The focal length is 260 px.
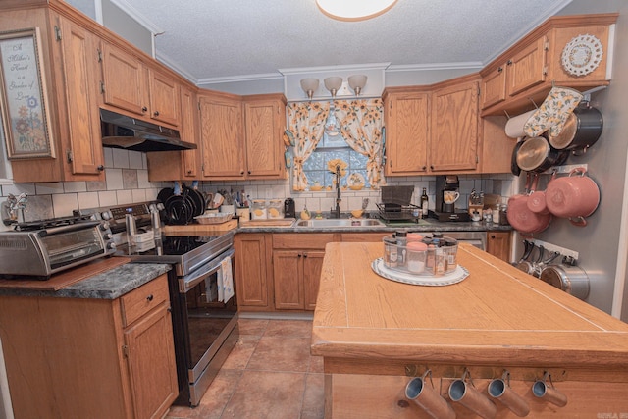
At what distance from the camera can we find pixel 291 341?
2.27m

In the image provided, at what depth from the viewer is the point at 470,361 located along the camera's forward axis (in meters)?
0.69

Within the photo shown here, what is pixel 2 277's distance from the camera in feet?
4.16

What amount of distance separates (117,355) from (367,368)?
1147mm

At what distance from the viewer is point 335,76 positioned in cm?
297

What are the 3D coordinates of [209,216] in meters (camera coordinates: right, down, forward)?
(-0.96, 0.06, 2.39)

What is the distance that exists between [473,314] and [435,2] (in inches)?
85.2

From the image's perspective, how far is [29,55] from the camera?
1.31 m

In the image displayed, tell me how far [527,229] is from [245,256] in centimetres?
245

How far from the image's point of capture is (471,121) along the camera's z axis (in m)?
2.49

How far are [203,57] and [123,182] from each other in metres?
1.47

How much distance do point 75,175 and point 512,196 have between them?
3.15 meters

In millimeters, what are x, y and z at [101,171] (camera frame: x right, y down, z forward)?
(-1291, -233, 1588)

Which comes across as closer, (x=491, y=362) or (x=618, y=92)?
(x=491, y=362)

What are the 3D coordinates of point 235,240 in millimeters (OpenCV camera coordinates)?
(-773, 307, 2557)

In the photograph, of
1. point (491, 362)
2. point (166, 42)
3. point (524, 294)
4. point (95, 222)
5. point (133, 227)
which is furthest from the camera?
point (166, 42)

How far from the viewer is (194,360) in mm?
1601

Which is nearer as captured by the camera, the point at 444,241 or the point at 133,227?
the point at 444,241

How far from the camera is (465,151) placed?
8.34ft

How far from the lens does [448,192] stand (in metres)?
2.66

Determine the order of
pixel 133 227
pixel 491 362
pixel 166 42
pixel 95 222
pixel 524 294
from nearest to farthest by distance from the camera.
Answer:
1. pixel 491 362
2. pixel 524 294
3. pixel 95 222
4. pixel 133 227
5. pixel 166 42

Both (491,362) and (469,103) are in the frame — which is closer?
(491,362)

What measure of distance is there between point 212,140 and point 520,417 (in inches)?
113
